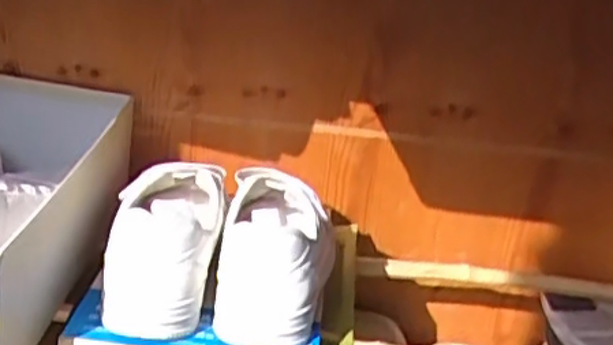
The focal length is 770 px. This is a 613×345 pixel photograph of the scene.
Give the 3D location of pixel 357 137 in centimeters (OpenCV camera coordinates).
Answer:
(4.4, -3.1, 67.2)

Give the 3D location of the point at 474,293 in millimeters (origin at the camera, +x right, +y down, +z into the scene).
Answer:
(162, 117, 744)

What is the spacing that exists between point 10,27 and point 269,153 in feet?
0.791

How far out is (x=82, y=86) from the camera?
24.72 inches

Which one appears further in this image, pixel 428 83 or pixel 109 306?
pixel 428 83

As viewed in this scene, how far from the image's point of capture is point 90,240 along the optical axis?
61.5 centimetres

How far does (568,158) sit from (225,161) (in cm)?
30.3

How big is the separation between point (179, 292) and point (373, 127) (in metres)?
0.267

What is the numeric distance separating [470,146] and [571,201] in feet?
0.353

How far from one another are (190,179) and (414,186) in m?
0.229

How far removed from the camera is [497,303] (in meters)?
0.747

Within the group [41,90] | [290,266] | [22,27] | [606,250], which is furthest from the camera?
[606,250]

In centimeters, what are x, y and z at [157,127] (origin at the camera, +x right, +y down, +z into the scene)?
(-12.8, -3.9, 66.3)

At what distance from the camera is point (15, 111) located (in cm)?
64.8

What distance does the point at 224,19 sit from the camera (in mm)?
494

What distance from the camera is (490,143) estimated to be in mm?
680

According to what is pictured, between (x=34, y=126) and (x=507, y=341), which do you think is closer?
(x=34, y=126)

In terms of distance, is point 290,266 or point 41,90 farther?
point 41,90

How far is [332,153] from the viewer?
0.675 m

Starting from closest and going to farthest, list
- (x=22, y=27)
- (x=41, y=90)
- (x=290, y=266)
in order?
(x=290, y=266)
(x=22, y=27)
(x=41, y=90)

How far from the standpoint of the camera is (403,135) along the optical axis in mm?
684

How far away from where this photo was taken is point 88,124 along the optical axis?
0.672 metres

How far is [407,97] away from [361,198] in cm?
10.1
